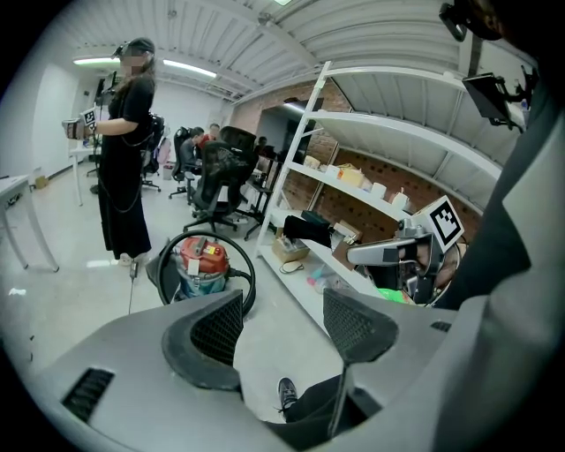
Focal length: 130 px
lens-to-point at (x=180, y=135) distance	1.47 m
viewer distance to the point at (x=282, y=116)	1.35 m
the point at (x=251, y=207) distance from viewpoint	2.46 m
